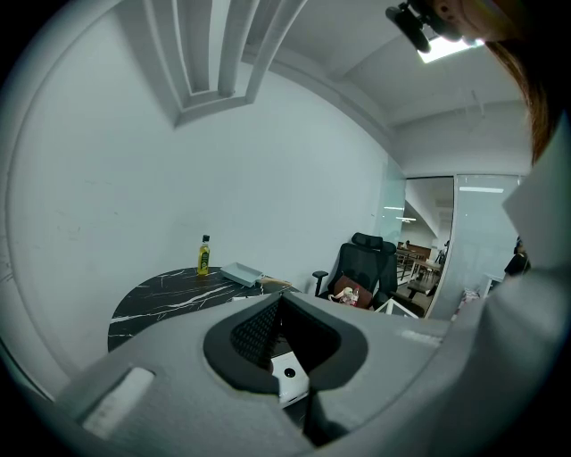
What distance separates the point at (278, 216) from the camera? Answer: 114.4 cm from the camera.
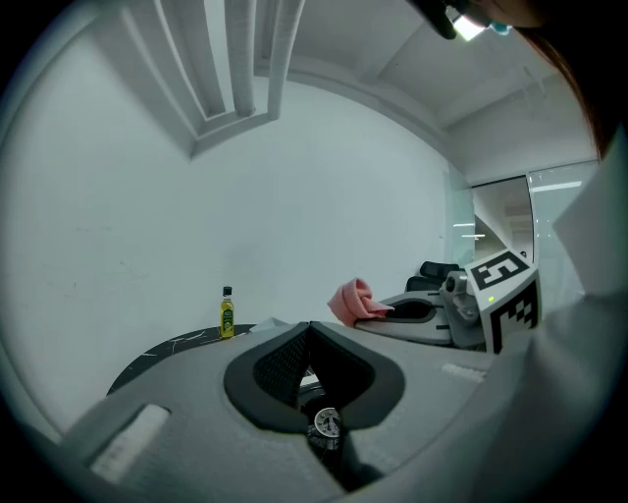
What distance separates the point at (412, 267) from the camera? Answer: 122.9 cm from the camera.
